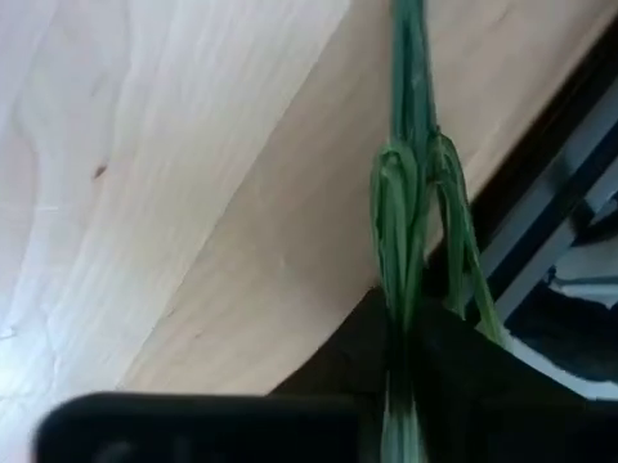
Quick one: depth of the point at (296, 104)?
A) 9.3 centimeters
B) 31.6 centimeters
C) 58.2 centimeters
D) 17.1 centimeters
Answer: A
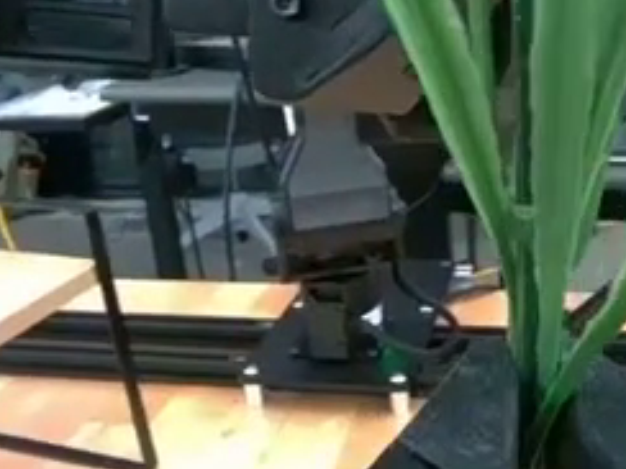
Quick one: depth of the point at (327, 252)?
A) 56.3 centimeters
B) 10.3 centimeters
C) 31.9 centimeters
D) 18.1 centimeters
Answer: A
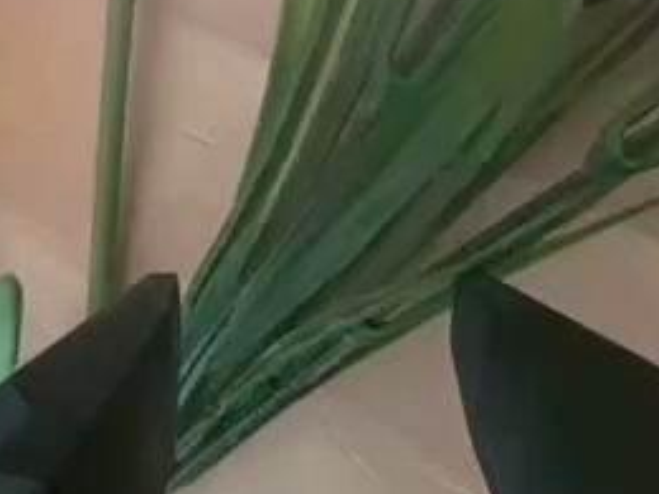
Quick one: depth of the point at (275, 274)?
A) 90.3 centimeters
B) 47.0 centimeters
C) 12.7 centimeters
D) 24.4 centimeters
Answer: C
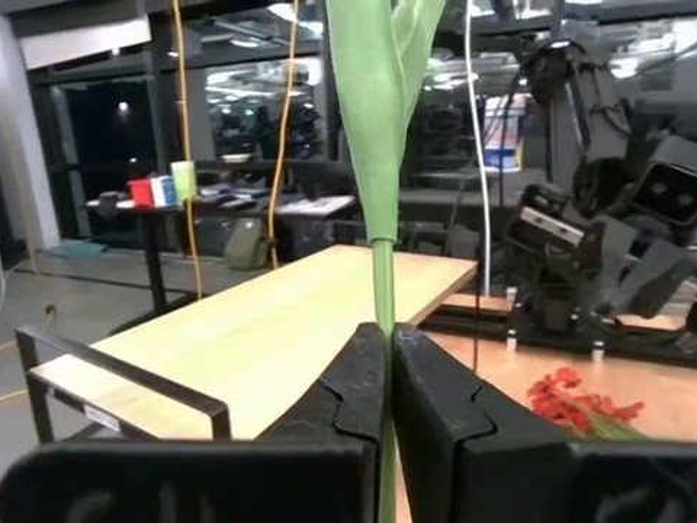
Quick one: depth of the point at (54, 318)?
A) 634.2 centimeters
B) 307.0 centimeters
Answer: B
